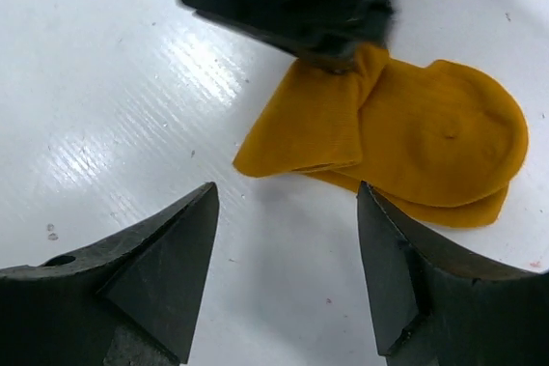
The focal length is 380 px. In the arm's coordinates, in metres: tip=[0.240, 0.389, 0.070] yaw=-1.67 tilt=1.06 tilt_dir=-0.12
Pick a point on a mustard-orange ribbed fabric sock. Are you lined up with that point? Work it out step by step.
Mustard-orange ribbed fabric sock: at (433, 134)
Going straight down, the gripper lands at: (286, 201)
Offset right in the picture ≈ 0.080 m
Offset up in the picture ≈ 0.037 m
Picture right, in the arm's axes = (cos(yaw), sin(yaw)) = (cos(-1.67), sin(-1.67)) = (-0.099, -0.995)
Picture up, in the arm's axes = (-sin(yaw), cos(yaw)) = (0.995, -0.099)
Move = offset right × picture right + offset up × picture up = 0.080 × (-0.099, -0.995) + 0.037 × (0.995, -0.099) = (0.029, -0.083) m
Target = tip + move = (0.240, 0.389) + (0.029, -0.083) = (0.269, 0.306) m
Length of the move = √(0.029² + (-0.083)²) = 0.088 m
Lined up (within 0.02 m)? 0.088 ≥ 0.02, so no
